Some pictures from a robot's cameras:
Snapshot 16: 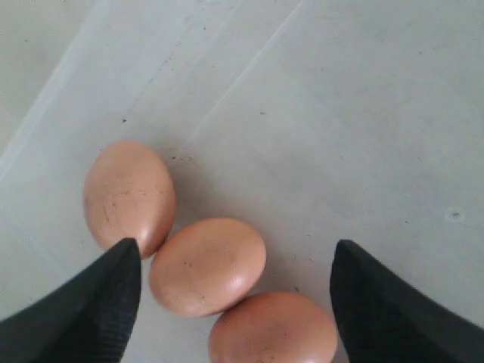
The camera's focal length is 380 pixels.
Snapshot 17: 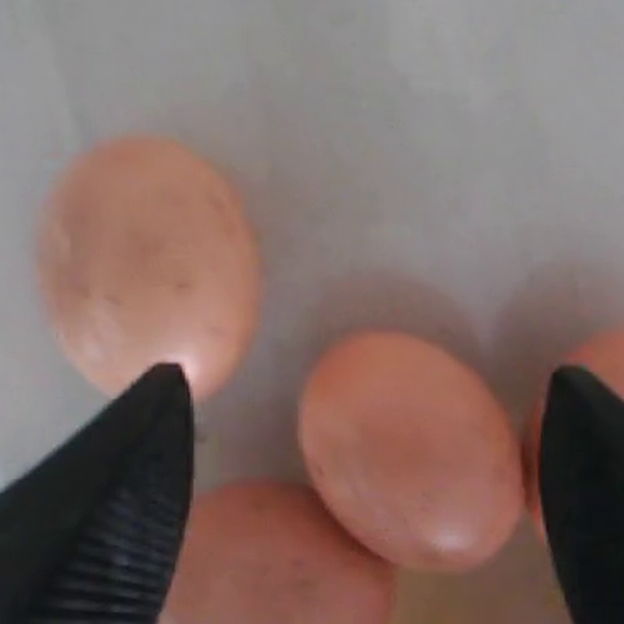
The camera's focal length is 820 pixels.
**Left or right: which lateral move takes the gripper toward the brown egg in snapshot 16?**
left

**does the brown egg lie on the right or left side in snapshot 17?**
right

